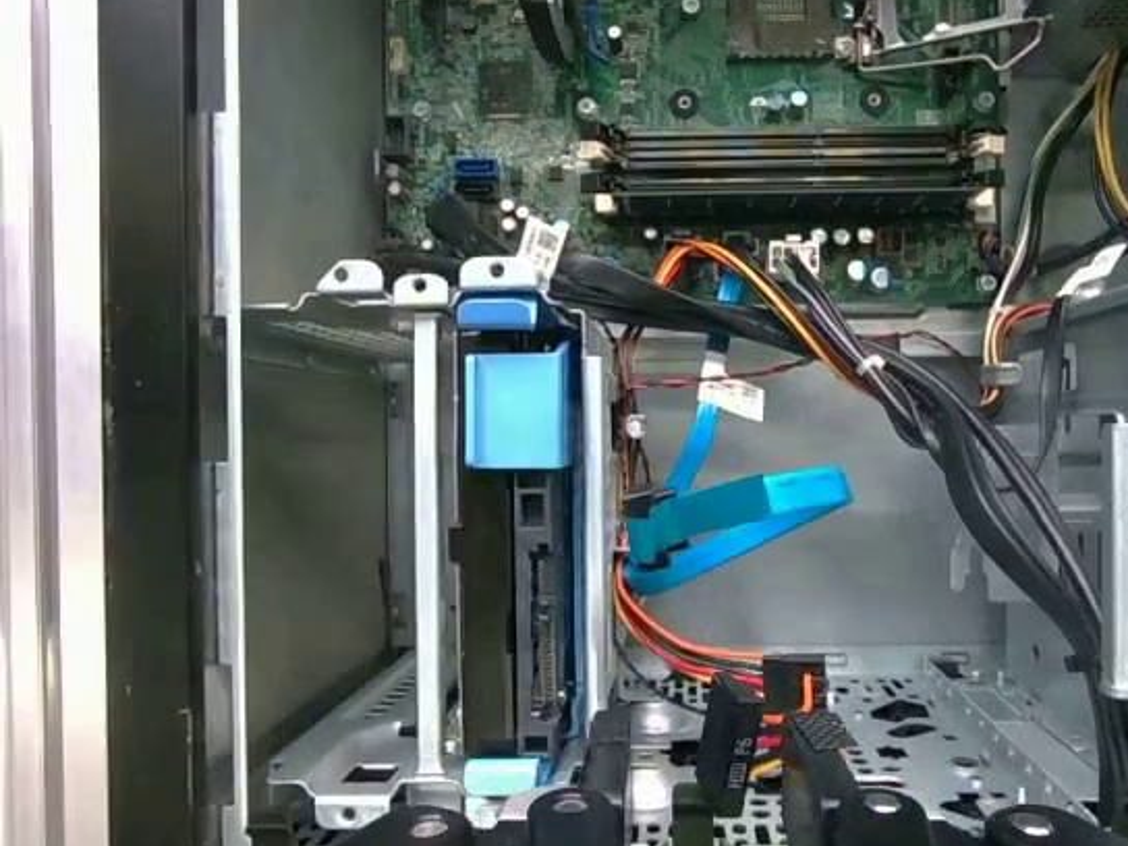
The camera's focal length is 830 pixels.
1. To shift a zoomed-in viewing window from the disk over to the black connector, would the window move right or left?
Right.
2. From the camera's view, which side of the black connector faces away from the disk, left or right, so a sideways reach there won't hit the disk?
Right.
3. If you ran np.fliplr on the photo, which side would the motherboard at <786, 94> appear on, left or right?
Left.
4. Rejecting the object shown higher in the frame, which of the disk or the black connector would be chosen?
The black connector.
